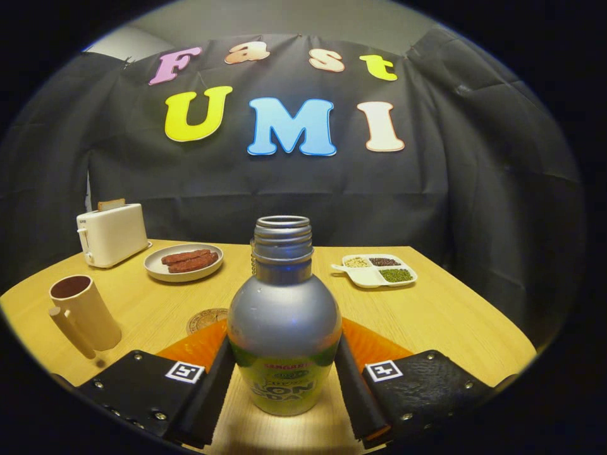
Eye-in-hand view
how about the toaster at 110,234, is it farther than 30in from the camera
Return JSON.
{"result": false}
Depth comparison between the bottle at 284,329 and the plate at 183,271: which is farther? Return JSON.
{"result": "plate"}
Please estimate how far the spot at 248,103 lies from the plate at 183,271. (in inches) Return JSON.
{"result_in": 29.3}
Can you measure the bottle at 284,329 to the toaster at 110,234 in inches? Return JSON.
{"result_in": 22.2}
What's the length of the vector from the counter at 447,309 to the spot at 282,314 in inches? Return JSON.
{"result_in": 12.8}
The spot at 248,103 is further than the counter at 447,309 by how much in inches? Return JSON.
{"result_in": 16.2}
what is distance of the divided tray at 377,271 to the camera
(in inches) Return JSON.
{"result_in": 16.2}
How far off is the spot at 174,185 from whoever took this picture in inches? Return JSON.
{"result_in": 27.7}
